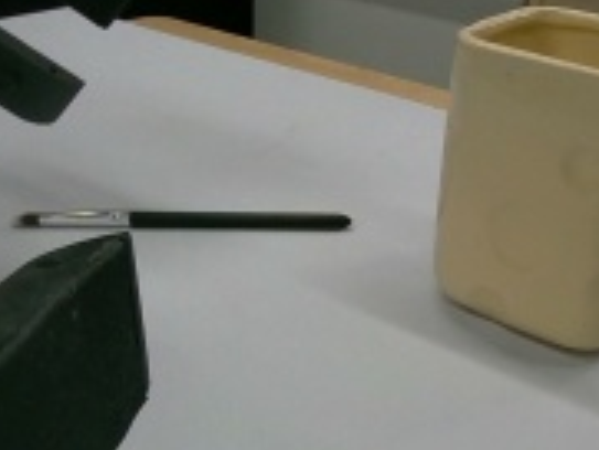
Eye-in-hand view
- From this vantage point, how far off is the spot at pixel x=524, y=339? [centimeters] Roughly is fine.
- Somewhere near 27 centimeters.
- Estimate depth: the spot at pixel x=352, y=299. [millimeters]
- Approximately 295 millimeters.
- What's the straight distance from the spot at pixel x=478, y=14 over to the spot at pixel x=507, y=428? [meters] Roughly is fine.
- That's roughly 1.44 meters.
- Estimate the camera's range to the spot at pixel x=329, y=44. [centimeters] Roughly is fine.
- The depth is 184 centimeters.
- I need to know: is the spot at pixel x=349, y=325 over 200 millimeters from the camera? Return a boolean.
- true
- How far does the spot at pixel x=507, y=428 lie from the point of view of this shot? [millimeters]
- Somewhere near 227 millimeters.
